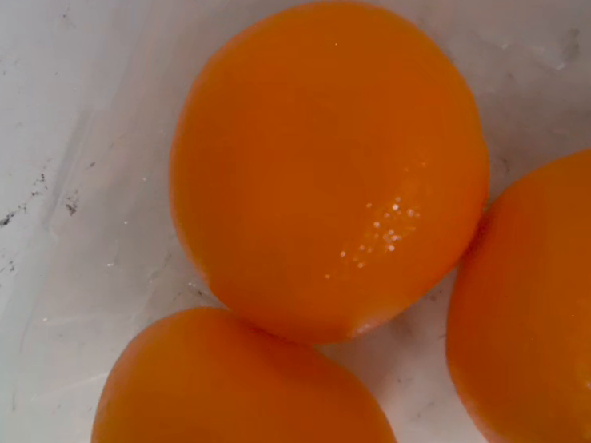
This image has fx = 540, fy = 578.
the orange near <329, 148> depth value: 11 cm
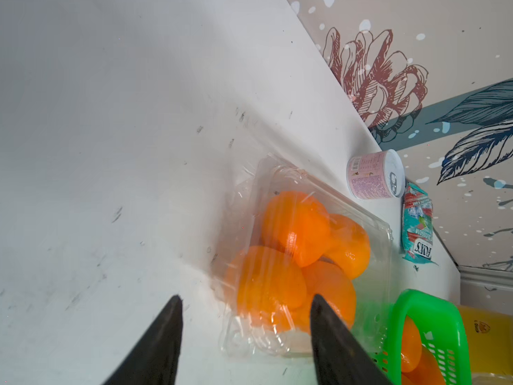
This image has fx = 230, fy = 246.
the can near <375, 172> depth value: 37 cm
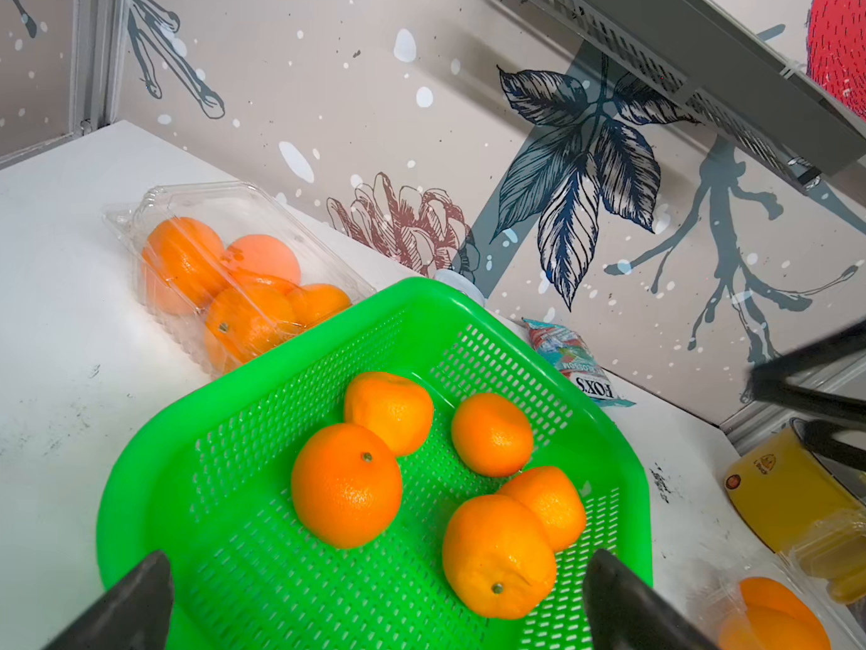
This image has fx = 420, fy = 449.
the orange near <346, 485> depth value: 26 cm
